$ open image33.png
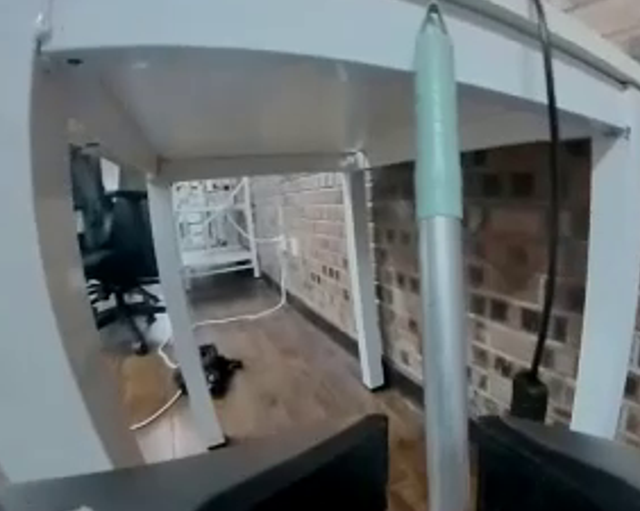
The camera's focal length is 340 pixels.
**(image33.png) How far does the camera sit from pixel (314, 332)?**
roughly 165.7 cm

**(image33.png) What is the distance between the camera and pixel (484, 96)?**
roughly 19.5 cm

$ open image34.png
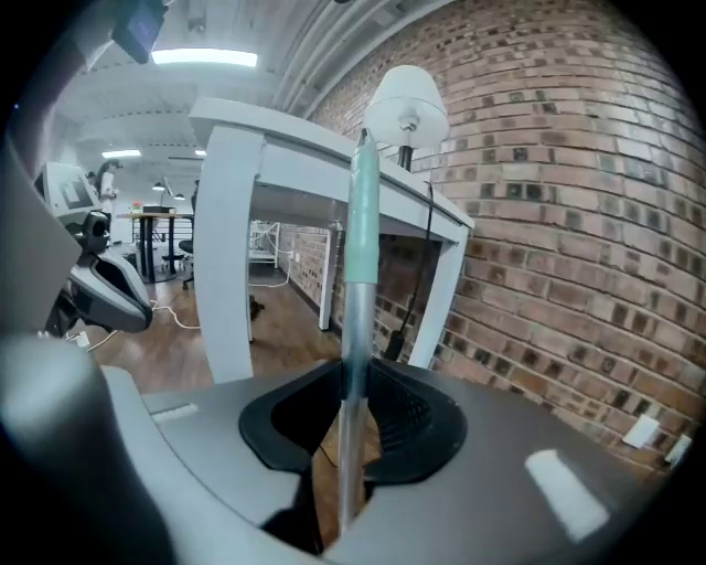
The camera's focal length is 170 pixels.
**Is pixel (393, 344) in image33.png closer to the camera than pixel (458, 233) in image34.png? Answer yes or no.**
no

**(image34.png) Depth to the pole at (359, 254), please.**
roughly 10.3 cm

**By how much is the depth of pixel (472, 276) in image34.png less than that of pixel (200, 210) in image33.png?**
243.9 cm

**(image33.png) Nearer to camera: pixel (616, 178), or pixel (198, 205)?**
pixel (616, 178)

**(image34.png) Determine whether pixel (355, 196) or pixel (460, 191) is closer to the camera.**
pixel (355, 196)

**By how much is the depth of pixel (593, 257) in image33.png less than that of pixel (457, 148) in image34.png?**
12.9 cm

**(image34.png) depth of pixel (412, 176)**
roughly 22.6 cm

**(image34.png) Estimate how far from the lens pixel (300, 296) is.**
roughly 170.5 cm

